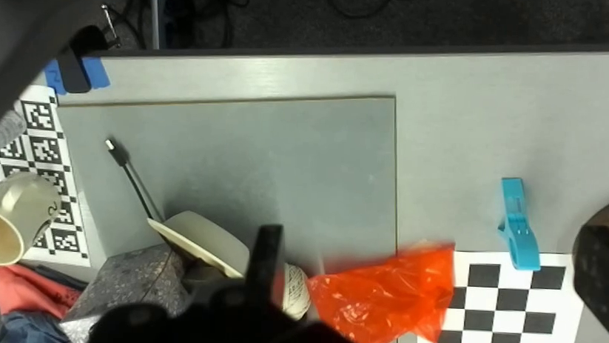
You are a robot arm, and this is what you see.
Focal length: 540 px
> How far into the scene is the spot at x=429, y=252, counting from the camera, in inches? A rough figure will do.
The spot at x=429, y=252 sits about 28 inches away.
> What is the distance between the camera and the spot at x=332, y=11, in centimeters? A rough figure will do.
Looks like 134 centimeters.
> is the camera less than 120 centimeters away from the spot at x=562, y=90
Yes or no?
yes
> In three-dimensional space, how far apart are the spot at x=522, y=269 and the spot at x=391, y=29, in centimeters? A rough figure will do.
Around 90 centimeters, point to point.
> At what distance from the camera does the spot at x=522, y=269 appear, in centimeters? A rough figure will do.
It's roughly 56 centimeters from the lens.
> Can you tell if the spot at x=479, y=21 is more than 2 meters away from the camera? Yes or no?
no
